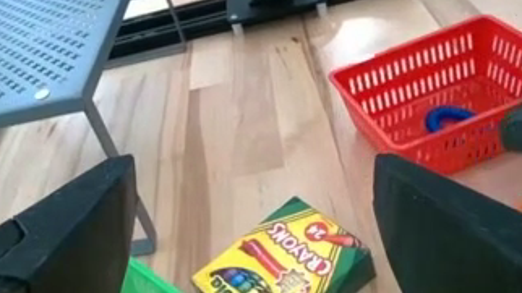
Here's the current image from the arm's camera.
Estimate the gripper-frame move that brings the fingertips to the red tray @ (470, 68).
right: 22.3 centimetres, then down: 8.6 centimetres, then forward: 35.3 centimetres
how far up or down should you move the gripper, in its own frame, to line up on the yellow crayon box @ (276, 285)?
down: 17.2 centimetres
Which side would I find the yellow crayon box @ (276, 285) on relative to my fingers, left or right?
right
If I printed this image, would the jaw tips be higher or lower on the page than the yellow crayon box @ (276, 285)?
higher
